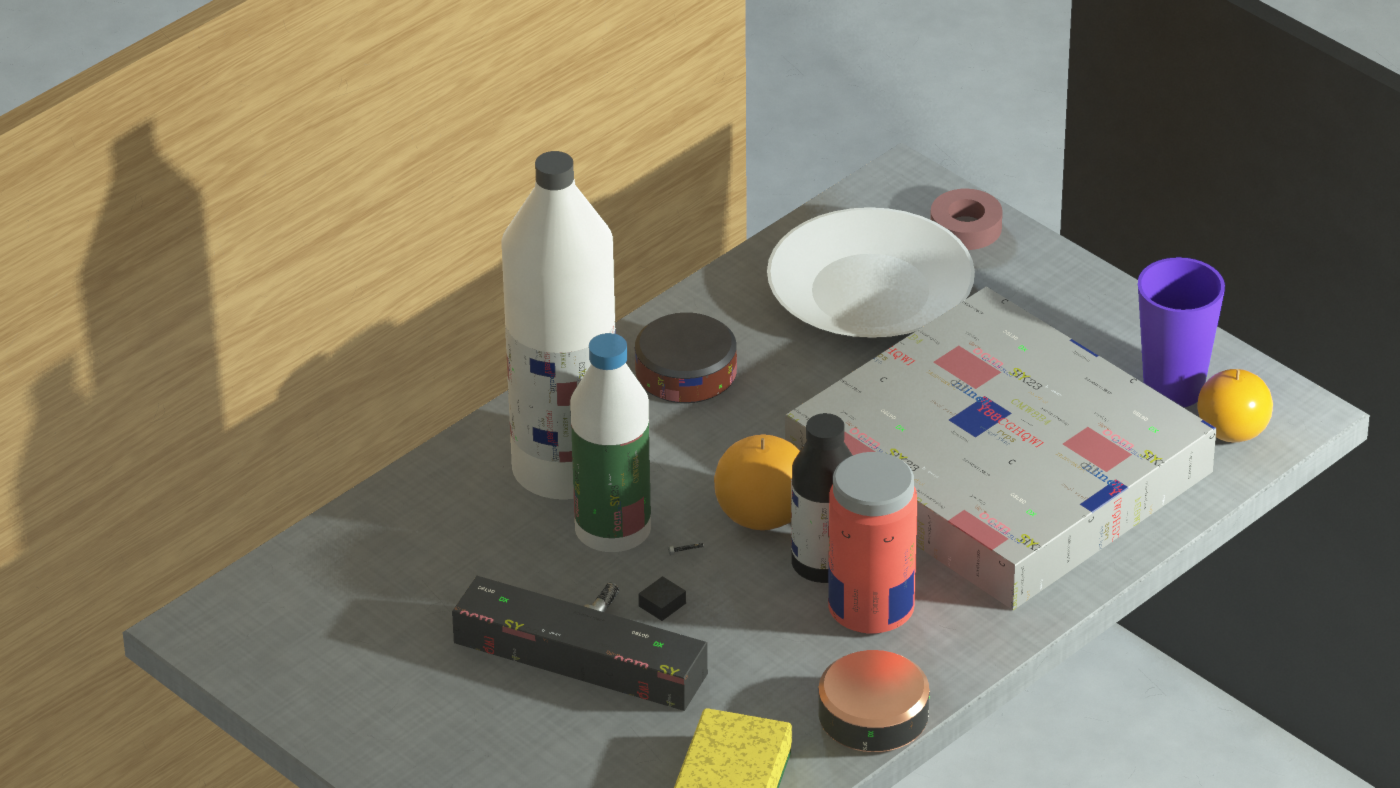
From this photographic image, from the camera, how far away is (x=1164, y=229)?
4420 mm

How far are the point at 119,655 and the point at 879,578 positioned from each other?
0.763 m

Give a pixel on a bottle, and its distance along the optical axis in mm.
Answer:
[815, 494], 3746 mm

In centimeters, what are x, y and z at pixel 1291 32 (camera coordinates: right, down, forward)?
(51.6, -31.6, 416.9)

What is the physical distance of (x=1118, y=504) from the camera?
3.816 metres

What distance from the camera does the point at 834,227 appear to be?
4125 mm

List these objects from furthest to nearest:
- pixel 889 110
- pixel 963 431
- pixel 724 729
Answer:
pixel 889 110 > pixel 963 431 > pixel 724 729

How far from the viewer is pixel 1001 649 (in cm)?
374.4

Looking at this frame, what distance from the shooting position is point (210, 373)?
13.228 feet

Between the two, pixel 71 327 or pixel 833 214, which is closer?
pixel 71 327

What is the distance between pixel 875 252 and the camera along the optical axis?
4119 millimetres

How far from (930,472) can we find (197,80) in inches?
26.34

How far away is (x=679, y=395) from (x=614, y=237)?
42.6 centimetres

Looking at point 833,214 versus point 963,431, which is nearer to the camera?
point 963,431

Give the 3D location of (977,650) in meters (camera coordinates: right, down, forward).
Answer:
(0.217, 0.201, 3.743)

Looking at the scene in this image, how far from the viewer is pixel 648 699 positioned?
370.2 cm

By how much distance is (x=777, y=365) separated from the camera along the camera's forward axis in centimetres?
401.2

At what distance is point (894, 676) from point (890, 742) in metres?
0.054
